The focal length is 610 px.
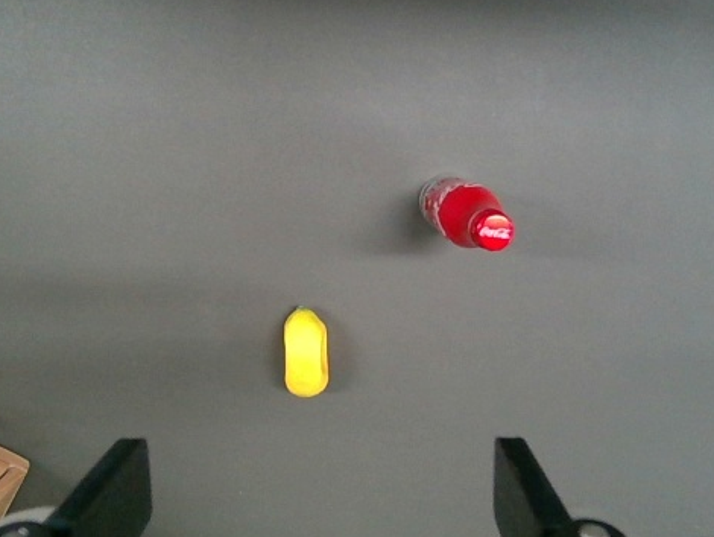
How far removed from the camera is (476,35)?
565 millimetres

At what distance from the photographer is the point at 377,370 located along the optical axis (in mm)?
639

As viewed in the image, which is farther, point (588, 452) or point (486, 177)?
point (588, 452)

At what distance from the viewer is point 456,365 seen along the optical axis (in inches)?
25.35

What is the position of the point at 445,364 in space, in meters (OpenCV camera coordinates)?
(0.094, 0.101, 0.643)

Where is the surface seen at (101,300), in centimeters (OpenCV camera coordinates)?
(-25.5, 3.2, 60.4)

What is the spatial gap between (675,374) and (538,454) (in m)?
0.17

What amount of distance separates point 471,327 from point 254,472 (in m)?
0.28

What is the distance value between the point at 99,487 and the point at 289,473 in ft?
1.88

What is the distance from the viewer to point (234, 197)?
0.59m

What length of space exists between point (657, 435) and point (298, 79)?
545 mm

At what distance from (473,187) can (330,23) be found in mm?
206

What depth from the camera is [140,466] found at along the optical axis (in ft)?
0.45

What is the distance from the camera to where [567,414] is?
2.188 feet

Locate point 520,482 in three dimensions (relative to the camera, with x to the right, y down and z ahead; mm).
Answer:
(32, 43, 122)

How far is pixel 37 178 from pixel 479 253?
44.2 cm

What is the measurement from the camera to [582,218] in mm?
610

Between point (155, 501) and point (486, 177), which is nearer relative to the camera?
point (486, 177)

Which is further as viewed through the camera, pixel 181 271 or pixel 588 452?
pixel 588 452

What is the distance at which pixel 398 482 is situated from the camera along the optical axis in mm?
674

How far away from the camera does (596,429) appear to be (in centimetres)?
67.4
